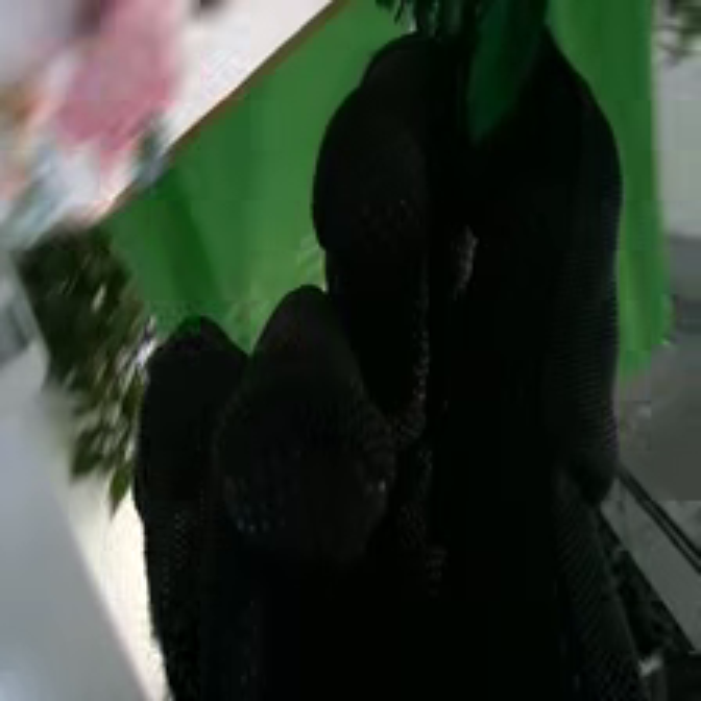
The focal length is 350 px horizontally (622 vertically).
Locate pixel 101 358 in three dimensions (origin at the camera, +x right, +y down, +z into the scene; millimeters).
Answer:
(-1811, 43, 2517)

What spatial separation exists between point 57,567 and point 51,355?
0.798 meters

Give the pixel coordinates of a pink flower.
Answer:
(123, 82)

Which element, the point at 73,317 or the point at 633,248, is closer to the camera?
the point at 633,248

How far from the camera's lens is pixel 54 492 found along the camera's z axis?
2257 mm

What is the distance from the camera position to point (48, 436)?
2303 mm

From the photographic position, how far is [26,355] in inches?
83.53

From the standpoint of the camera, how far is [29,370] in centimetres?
213.6

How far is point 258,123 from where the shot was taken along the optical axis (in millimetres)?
1268

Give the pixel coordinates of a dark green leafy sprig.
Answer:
[439,17]

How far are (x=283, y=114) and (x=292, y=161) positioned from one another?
0.318 ft

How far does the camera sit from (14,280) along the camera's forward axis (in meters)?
2.147

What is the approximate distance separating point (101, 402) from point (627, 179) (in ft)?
10.259

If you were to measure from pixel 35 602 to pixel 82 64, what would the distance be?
3074mm

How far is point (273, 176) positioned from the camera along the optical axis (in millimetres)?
1313

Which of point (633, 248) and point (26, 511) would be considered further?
point (26, 511)

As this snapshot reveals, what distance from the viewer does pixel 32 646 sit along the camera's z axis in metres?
2.350

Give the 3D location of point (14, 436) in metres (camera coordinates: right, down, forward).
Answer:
(-2.096, 0.308, 2.164)
